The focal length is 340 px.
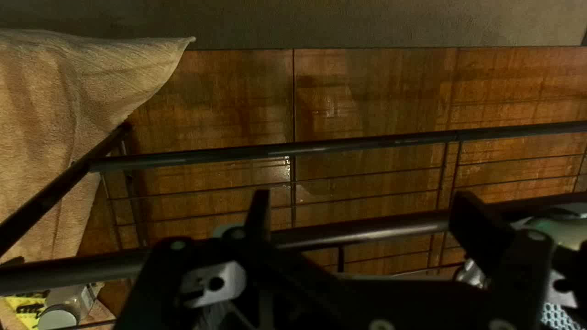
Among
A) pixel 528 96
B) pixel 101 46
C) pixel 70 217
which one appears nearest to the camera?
pixel 101 46

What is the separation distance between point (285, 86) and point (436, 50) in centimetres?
23.3

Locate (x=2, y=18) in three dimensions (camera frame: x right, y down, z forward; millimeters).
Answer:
(-350, -177, 403)

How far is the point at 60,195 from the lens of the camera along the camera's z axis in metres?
0.27

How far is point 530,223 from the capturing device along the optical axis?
181mm

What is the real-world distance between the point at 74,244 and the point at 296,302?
0.51 metres

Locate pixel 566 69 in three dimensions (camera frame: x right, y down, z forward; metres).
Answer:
(0.444, -0.159, 0.553)

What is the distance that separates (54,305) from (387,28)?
0.58m

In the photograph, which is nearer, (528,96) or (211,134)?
(211,134)

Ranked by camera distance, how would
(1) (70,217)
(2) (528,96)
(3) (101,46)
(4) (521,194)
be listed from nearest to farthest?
(3) (101,46), (1) (70,217), (2) (528,96), (4) (521,194)

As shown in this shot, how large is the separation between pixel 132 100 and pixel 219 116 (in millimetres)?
111

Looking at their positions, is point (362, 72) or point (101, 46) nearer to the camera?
point (101, 46)

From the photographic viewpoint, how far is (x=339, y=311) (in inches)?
2.89

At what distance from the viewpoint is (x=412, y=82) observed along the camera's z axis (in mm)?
511

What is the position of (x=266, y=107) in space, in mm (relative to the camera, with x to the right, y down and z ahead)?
(-42, -85, 482)

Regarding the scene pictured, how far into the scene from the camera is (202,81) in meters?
0.45

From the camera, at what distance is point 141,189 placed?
488mm

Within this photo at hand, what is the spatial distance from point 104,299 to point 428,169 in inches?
22.43

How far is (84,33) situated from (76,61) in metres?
0.05

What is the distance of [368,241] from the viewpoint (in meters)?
0.20

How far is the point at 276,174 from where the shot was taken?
0.52 metres

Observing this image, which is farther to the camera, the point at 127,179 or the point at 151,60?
the point at 127,179

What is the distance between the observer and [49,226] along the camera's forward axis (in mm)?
460
